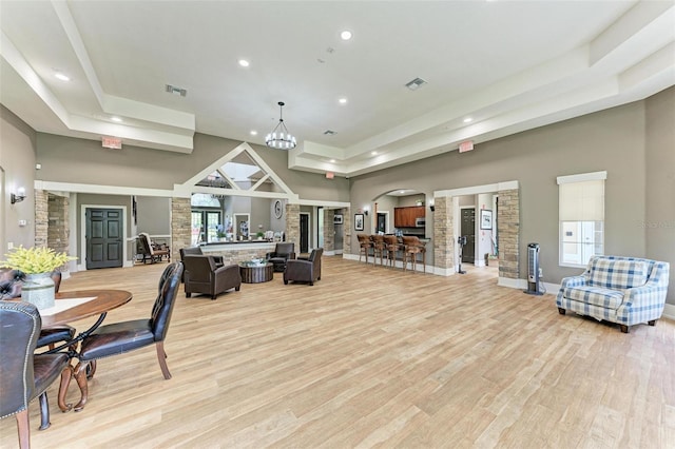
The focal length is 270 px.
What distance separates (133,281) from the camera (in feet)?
21.7

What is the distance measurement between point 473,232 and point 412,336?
7.20 m

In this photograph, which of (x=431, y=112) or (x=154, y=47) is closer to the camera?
(x=154, y=47)

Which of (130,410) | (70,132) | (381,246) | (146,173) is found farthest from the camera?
(381,246)

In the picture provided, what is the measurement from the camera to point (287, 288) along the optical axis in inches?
233

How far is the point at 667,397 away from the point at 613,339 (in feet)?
4.16

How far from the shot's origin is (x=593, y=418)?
1979 millimetres

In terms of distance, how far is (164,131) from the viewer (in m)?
6.62

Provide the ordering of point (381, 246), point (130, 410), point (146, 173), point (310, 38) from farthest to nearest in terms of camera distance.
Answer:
1. point (381, 246)
2. point (146, 173)
3. point (310, 38)
4. point (130, 410)

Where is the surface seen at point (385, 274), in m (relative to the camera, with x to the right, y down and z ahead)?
(1.37, 1.43, 7.57)

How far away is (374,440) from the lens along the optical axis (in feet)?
5.81

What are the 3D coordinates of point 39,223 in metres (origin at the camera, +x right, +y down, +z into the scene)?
(-6.59, -0.01, 5.87)

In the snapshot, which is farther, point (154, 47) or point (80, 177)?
point (80, 177)

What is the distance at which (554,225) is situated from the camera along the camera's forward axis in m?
5.46

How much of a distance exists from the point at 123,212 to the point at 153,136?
13.1 ft

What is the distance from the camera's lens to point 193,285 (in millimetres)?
5133

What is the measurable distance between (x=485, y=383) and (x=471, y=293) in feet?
11.1

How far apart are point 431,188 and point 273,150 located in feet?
17.5

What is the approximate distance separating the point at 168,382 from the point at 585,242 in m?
6.96

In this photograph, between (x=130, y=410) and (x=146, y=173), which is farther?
(x=146, y=173)

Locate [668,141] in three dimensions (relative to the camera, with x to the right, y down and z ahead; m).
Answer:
(5.04, -1.26, 4.05)

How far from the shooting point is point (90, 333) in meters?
2.39

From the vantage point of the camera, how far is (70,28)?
3336mm
